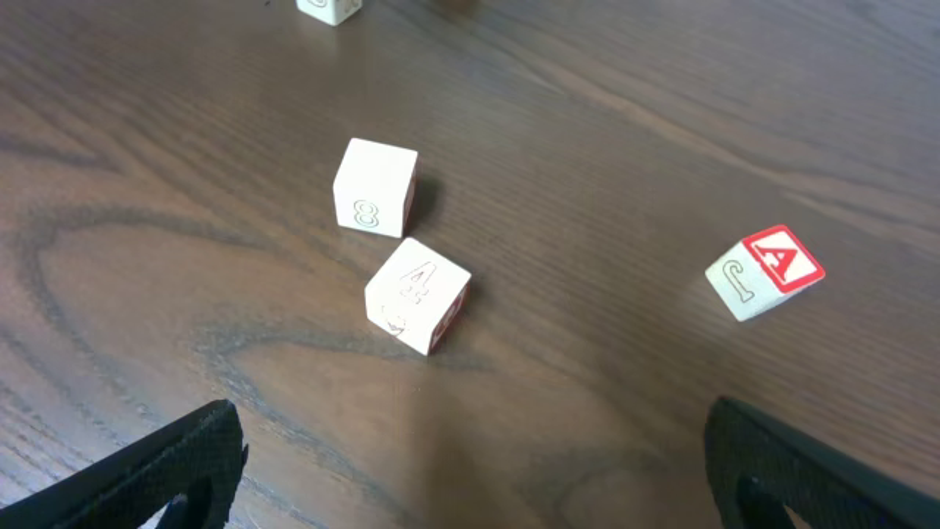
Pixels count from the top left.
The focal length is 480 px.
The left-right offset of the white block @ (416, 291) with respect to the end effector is 2 centimetres to the left.
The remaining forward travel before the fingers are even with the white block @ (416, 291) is 8 centimetres.
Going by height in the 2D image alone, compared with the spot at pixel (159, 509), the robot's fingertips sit higher.
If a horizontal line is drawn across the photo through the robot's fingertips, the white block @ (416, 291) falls above it.
